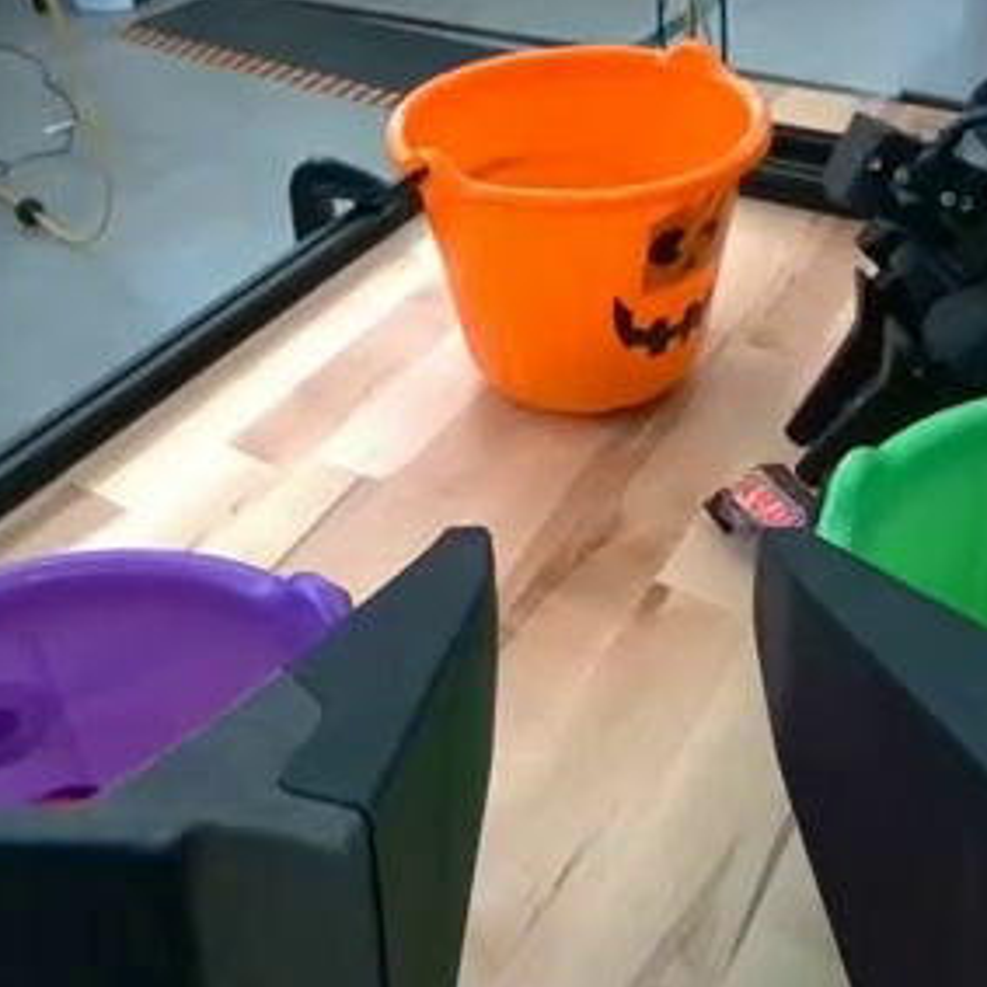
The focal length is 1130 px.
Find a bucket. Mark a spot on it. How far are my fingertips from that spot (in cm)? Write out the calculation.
Where the fingertips would meet: pixel (631, 574), depth: about 11.0 cm
Bucket: pixel (580, 151), depth: about 57.8 cm
Ahead = object depth - fingertip depth = 57.8 - 11.0 = 46.8 cm
Right of the fingertips: about 1.8 cm
Down from the fingertips: about -13.4 cm
Straight-line distance = sqrt(ahead^2 + right^2 + down^2) = sqrt(46.8^2 + 1.8^2 + (-13.4)^2) = 48.7 cm
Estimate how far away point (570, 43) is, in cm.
338.2
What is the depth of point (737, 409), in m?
0.535
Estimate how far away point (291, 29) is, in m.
3.619
